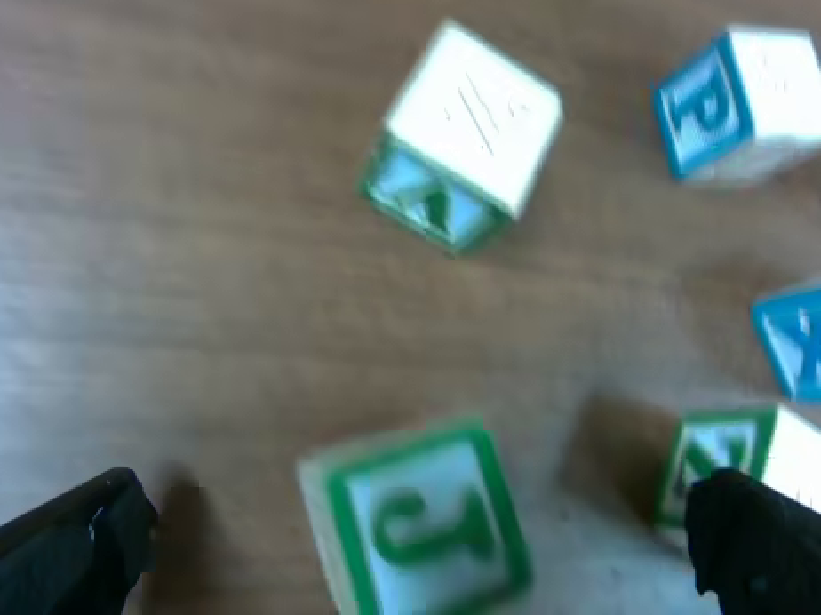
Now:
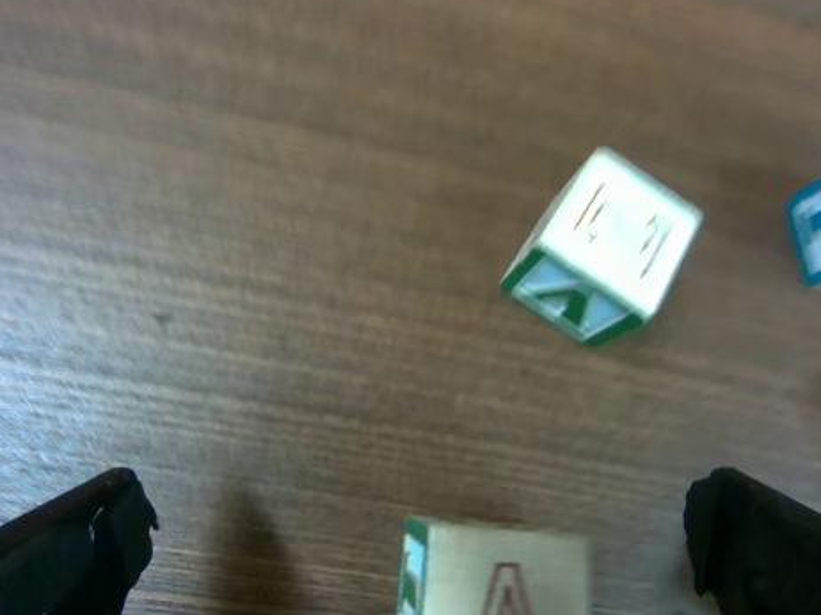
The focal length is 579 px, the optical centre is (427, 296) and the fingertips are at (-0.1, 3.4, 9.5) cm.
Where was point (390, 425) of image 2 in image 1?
[246, 355]
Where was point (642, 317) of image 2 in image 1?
[510, 216]
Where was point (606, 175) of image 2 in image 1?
[460, 50]
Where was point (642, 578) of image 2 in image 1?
[528, 486]
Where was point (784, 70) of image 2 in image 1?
out of view
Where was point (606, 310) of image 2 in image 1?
[471, 210]
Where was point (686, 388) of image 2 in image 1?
[560, 288]
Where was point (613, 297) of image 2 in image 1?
[479, 196]
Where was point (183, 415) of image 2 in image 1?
out of view
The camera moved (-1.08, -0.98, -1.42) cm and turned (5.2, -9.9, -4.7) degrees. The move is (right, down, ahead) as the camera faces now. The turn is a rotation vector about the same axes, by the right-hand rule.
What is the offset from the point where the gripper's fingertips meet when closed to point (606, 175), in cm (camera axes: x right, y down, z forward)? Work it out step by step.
Same point in image 1: (460, 50)
Lens distortion: small
Corrected for the turn = (460, 50) rotated by (-5.2, 9.9, 4.7) degrees = (578, 112)
Parallax in y = 112 - 175 = -63 px
Pixels from centre = 112 - 296 = -184 px
Depth = (focal length * move down - pixels from centre * move ahead) / parallax = (579 * (-0.98) - (-184) * (-1.42)) / (-63) = (-567.42 - 261.28) / (-63) = -828.7 / (-63) = 13.2 cm
Right of the camera = (x - centre x) * depth / focal length = (606 - 427) * 13.2 / 579 = 4.1 cm
Down from the camera = (y - centre y) * depth / focal length = (175 - 296) * 13.2 / 579 = -2.8 cm
From the fingertips = (right, down, depth) - fingertips = (4.1, -2.8, 13.2) - (-0.1, 3.4, 9.5) = (4.2, -6.2, 3.7) cm
Between the fingers? no
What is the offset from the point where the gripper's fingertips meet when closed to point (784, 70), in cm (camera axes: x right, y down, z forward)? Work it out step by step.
Same point in image 1: out of view, so can't triangulate
Depth by eye ≈ 20.3 cm
Right of the camera ≈ 12.7 cm
Down from the camera ≈ -8.1 cm
From the fingertips = (right, down, depth) - fingertips = (12.7, -8.1, 20.3) - (-0.1, 3.4, 9.5) = (12.8, -11.5, 10.8) cm
Between the fingers? no
